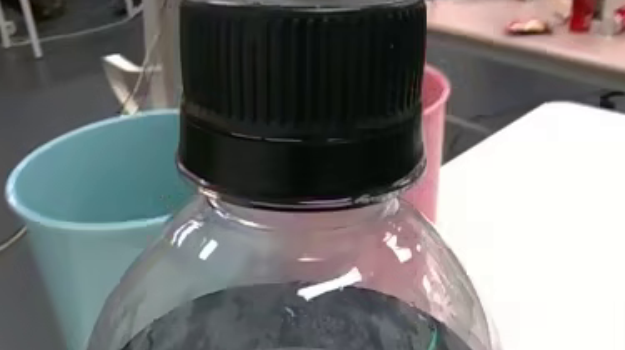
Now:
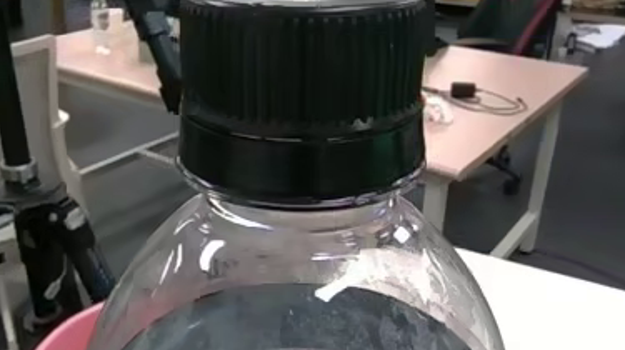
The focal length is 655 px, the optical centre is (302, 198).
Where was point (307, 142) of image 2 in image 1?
moved
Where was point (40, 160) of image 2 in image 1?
hidden
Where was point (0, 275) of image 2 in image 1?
hidden
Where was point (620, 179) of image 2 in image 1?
out of view
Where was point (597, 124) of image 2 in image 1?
out of view
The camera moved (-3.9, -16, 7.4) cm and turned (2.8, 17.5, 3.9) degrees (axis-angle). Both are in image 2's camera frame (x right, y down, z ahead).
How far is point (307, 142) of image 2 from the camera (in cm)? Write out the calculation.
Same point in image 1: it moved, so can't triangulate
Estimated depth ≈ 10.6 cm
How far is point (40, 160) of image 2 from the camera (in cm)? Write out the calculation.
Same point in image 1: hidden, so can't triangulate
Estimated depth ≈ 199.7 cm
